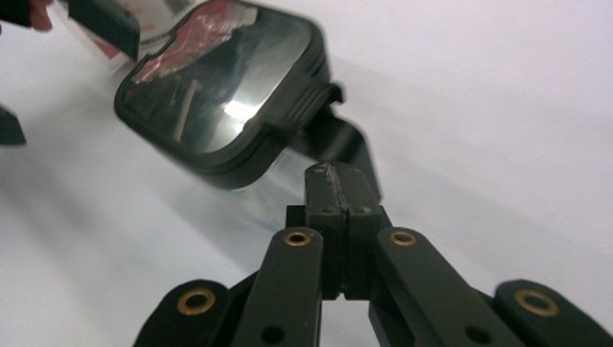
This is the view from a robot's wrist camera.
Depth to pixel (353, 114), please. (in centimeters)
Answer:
20.5 cm
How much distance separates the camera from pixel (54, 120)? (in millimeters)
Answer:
278 mm
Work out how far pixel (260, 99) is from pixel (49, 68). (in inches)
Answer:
12.8 in
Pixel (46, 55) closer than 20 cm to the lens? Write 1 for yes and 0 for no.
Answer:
0
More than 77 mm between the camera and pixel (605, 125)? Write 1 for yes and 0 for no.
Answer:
1
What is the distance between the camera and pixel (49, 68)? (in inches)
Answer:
12.5 in
